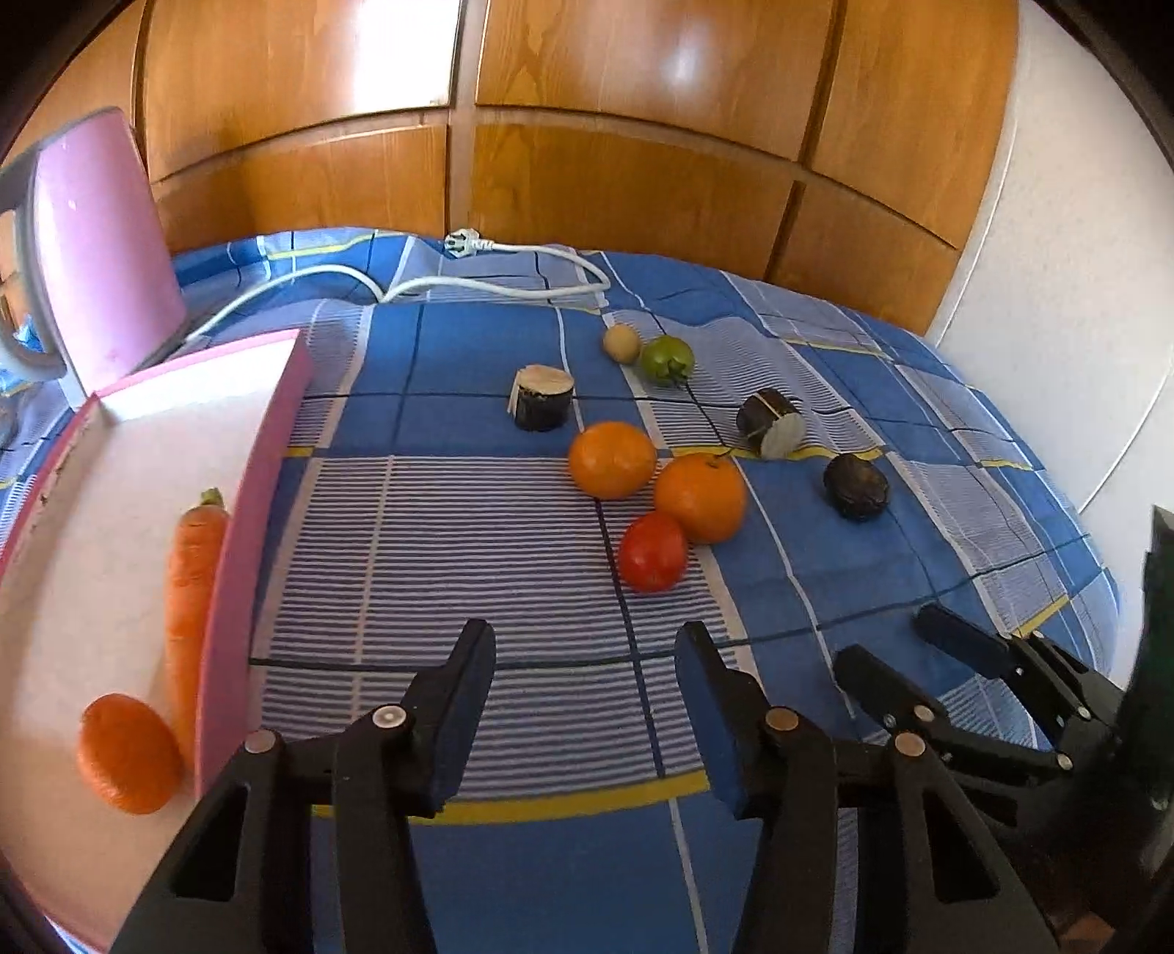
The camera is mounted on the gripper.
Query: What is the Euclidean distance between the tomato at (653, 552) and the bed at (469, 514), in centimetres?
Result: 8 cm
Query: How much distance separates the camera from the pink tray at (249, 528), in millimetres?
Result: 131 mm
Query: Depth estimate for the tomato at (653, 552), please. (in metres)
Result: 0.15 m
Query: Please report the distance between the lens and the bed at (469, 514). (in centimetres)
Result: 18 cm
